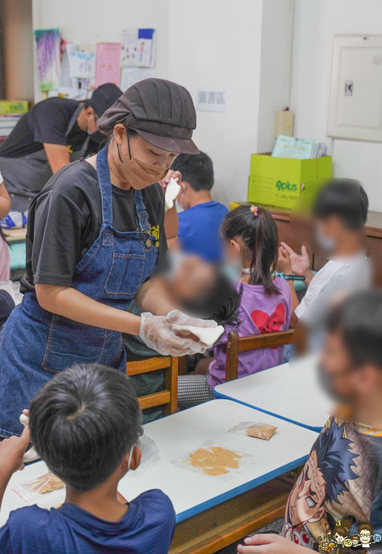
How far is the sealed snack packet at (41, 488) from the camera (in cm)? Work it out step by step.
Opposite edges: (19, 496), (58, 478)
True size ≈ 9.9 cm
Apparent size = sqrt((58 - 19)^2 + (496 - 478)^2) = 43 px
Focal length ≈ 630 px
Distance = focal length * true size / apparent size = 630 * 9.9 / 43 = 145.0 cm
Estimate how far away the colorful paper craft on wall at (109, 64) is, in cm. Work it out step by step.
Opposite edges: (107, 42), (107, 83)
True size ≈ 32.2 cm
Apparent size = 83 - 42 = 41 px
Distance = focal length * true size / apparent size = 630 * 32.2 / 41 = 494.8 cm
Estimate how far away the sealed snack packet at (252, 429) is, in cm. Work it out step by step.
Opposite edges: (235, 425), (275, 434)
True size ≈ 11.5 cm
Apparent size = sqrt((275 - 235)^2 + (434 - 425)^2) = 41 px
Distance = focal length * true size / apparent size = 630 * 11.5 / 41 = 176.7 cm
